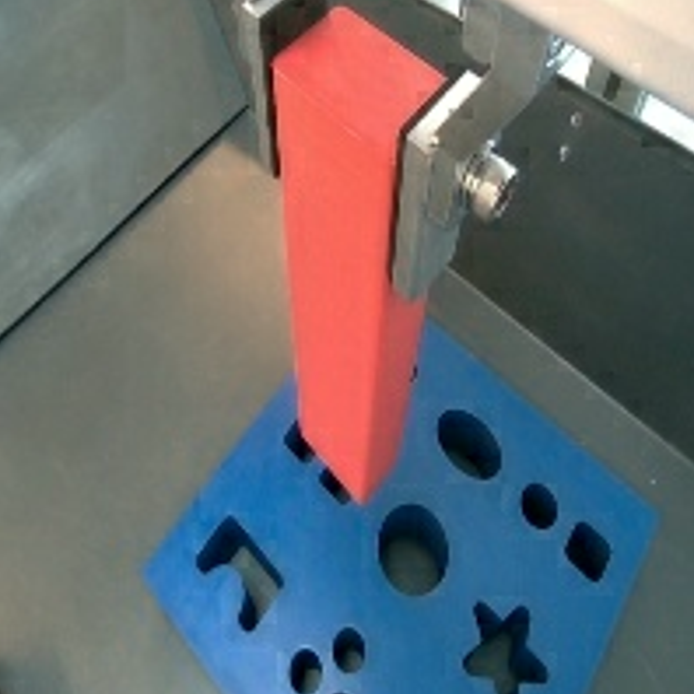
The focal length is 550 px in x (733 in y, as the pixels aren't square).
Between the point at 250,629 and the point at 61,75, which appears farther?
the point at 61,75

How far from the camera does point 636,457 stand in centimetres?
41.1

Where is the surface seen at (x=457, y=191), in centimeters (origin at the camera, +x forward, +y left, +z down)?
(11.0, -2.2, -2.4)

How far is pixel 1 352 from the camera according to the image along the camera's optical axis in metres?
0.461

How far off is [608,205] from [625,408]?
0.125 m

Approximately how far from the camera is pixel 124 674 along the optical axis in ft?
1.170

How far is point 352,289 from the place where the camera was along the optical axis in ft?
0.491

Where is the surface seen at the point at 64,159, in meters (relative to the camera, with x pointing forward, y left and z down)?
(0.489, 0.262, -0.131)

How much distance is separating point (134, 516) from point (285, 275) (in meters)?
0.196

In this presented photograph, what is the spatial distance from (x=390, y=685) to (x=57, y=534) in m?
0.255

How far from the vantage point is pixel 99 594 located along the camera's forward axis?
37.8 centimetres

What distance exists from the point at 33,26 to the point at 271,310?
296mm

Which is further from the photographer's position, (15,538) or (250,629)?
(15,538)

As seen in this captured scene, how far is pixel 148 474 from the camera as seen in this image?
0.413 m

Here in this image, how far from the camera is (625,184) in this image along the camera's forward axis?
0.361 m

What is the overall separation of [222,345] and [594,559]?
298mm

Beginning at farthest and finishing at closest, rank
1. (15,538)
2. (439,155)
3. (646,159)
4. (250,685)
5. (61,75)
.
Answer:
1. (61,75)
2. (15,538)
3. (646,159)
4. (250,685)
5. (439,155)

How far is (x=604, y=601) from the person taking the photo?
1.063ft

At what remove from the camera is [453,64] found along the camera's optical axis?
410mm

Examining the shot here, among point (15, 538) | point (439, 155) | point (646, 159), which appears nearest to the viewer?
point (439, 155)

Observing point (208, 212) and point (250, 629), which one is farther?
point (208, 212)

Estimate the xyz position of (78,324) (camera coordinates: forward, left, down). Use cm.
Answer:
(47.1, 23.6, -1.5)

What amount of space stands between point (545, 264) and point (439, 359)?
0.107 metres
